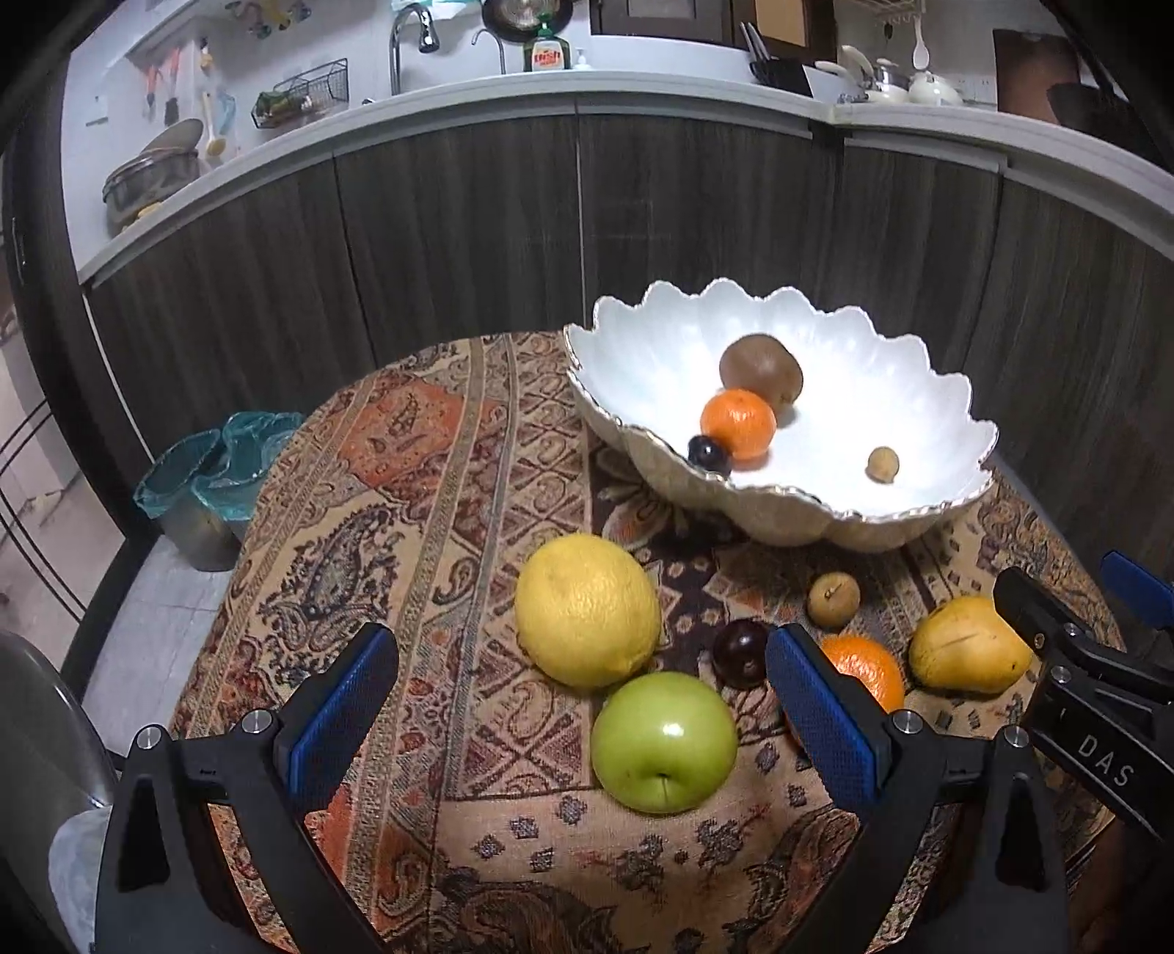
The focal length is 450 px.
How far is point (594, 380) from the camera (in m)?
0.265
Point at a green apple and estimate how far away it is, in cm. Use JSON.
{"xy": [662, 737], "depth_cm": 11.6}
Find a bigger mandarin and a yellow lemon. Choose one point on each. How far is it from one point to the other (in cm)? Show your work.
Bigger mandarin: at (735, 419), depth ≈ 24.4 cm
Yellow lemon: at (585, 601), depth ≈ 14.7 cm
Difference in the image plane ≈ 11.7 cm
Depth difference = 24.4 - 14.7 = 9.7 cm
Straight-line distance = √(difference in the image plane² + depth difference²) = √(11.7² + 9.7²) = 15.2 cm
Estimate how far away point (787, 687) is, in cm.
9.5
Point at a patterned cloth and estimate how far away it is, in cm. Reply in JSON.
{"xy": [470, 829], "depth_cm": 12.5}
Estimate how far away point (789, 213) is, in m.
0.603
